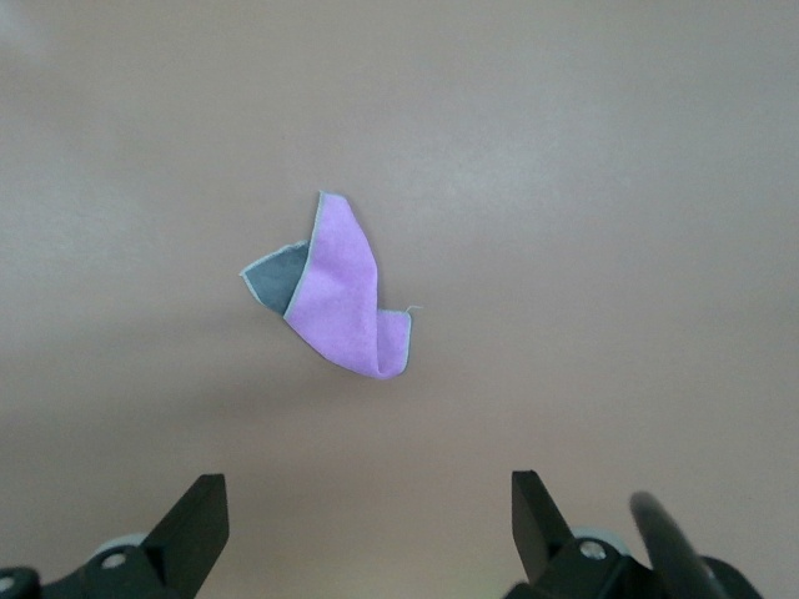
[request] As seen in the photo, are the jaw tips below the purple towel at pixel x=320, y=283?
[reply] Yes.
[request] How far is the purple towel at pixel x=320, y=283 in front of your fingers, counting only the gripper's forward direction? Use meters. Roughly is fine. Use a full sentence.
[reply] The approach depth from the fingertips to the purple towel at pixel x=320, y=283 is about 0.44m.
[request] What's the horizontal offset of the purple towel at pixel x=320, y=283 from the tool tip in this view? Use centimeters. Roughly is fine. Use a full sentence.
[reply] Compared with the fingertips, the purple towel at pixel x=320, y=283 sits off to the side by 9cm to the left.
